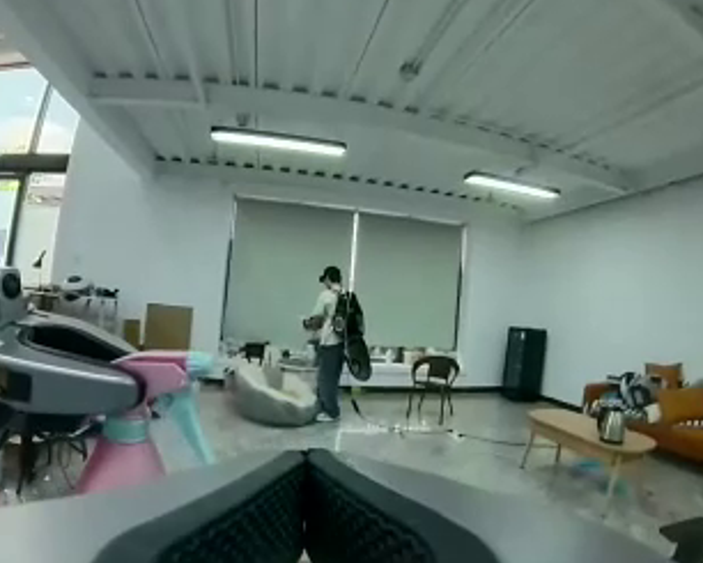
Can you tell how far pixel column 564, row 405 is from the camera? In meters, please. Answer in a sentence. The estimated depth of pixel column 564, row 405 from the camera is 4.3 m.
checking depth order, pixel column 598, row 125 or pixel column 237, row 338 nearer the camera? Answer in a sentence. In the comparison between pixel column 598, row 125 and pixel column 237, row 338, the closer to the camera is pixel column 598, row 125.
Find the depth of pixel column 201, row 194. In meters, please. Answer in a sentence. From the lens, pixel column 201, row 194 is about 4.3 m away.
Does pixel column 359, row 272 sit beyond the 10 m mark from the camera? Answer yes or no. No
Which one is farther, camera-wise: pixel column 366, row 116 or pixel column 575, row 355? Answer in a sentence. Depth comparison of pixel column 366, row 116 and pixel column 575, row 355: the farther is pixel column 575, row 355.
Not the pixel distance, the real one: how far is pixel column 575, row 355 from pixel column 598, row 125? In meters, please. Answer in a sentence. Going straight from pixel column 575, row 355 to pixel column 598, row 125 covers 2.9 m.
